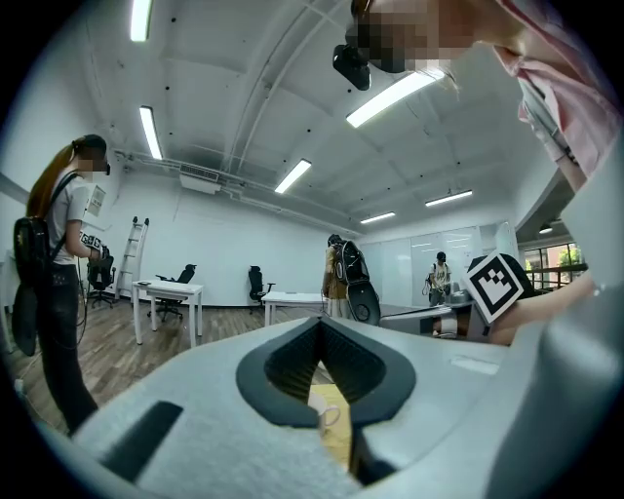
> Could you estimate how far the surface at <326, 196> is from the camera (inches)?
Roughly 188.9 in from the viewpoint.
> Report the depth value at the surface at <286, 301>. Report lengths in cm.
I'd say 158.6 cm.
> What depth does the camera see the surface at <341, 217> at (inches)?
Looks like 218.1 in.
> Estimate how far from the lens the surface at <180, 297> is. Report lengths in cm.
I'd estimate 129.9 cm.
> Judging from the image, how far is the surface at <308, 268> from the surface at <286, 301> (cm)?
That's roughly 307.3 cm.
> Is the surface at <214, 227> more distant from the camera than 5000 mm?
no
